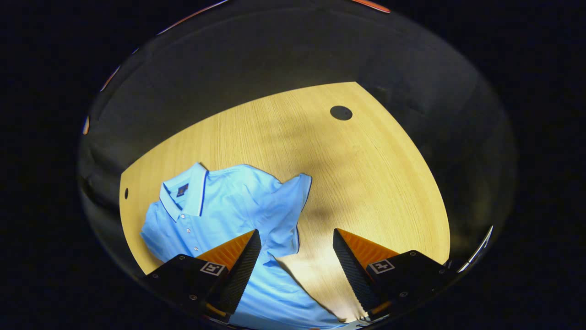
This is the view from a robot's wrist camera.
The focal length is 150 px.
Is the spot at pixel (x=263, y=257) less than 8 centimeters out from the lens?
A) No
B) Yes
A)

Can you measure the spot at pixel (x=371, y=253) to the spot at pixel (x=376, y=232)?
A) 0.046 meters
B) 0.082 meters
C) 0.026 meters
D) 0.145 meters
D)

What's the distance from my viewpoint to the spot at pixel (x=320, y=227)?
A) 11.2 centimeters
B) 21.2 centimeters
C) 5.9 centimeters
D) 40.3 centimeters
B)

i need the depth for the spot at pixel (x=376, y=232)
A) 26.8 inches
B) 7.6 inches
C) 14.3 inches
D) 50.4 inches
B)

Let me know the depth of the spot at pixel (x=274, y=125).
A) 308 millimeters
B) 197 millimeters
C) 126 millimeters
A)

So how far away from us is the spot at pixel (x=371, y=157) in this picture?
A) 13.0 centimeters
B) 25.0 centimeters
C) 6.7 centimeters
B)

